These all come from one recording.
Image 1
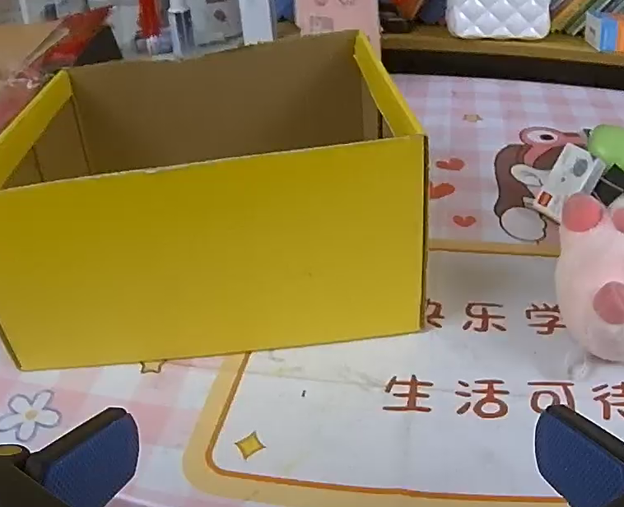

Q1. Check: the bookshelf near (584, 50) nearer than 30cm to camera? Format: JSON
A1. {"estimate": false}

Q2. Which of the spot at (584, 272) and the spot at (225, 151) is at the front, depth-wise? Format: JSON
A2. {"estimate": "spot at (584, 272)"}

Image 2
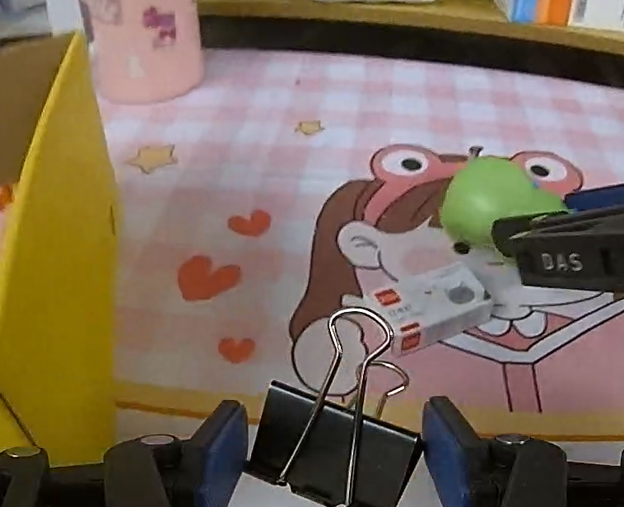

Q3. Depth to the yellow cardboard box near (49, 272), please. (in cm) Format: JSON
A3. {"estimate_cm": 18.8}

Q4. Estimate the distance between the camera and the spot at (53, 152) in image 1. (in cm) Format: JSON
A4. {"estimate_cm": 41.2}

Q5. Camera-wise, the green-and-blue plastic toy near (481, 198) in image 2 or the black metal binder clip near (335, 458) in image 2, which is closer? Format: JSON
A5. {"estimate": "black metal binder clip"}

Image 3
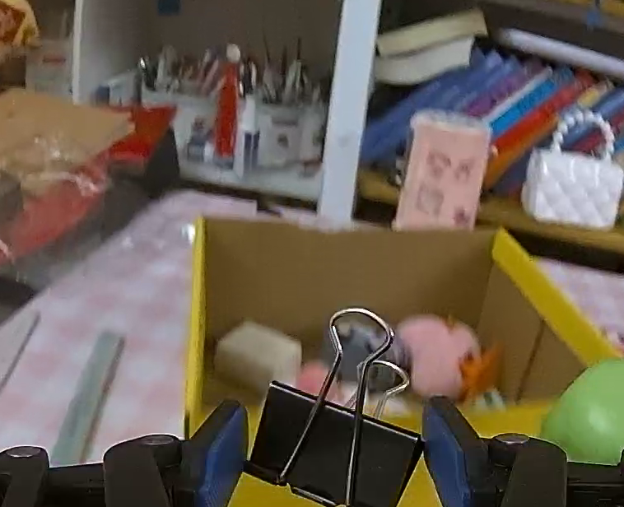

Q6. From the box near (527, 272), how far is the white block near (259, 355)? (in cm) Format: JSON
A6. {"estimate_cm": 20.1}

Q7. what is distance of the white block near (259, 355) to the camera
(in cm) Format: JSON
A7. {"estimate_cm": 43.7}

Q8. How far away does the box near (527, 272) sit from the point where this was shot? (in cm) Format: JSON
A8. {"estimate_cm": 42.3}

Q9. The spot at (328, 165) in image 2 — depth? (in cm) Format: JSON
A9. {"estimate_cm": 39.1}

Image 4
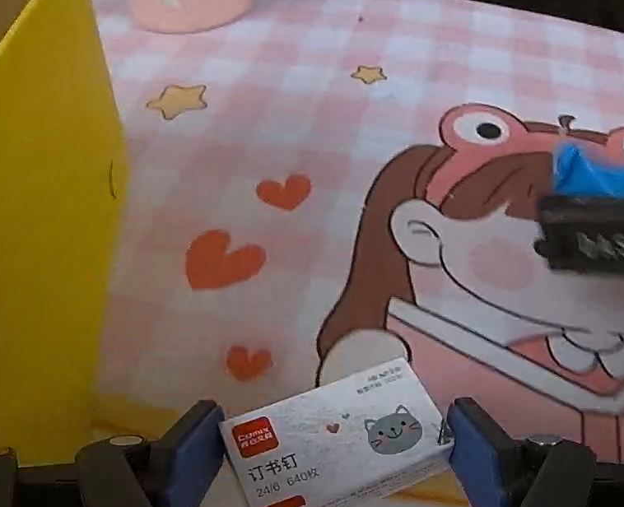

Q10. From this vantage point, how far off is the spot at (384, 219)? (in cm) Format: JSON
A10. {"estimate_cm": 26.8}

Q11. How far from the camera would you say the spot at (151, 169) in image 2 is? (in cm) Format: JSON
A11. {"estimate_cm": 39.0}

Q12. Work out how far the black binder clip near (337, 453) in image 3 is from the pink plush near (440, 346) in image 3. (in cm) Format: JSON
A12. {"estimate_cm": 31.6}

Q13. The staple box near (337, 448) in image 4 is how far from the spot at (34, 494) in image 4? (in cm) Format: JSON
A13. {"estimate_cm": 7.1}

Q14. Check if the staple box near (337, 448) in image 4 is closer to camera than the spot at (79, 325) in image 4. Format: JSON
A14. {"estimate": true}

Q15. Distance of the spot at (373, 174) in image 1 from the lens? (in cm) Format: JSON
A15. {"estimate_cm": 28.5}

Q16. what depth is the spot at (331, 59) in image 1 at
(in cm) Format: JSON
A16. {"estimate_cm": 46.4}

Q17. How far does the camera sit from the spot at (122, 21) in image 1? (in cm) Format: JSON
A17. {"estimate_cm": 84.9}

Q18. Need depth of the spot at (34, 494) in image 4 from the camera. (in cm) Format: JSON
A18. {"estimate_cm": 8.6}

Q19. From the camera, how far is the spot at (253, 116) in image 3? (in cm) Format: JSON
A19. {"estimate_cm": 82.8}

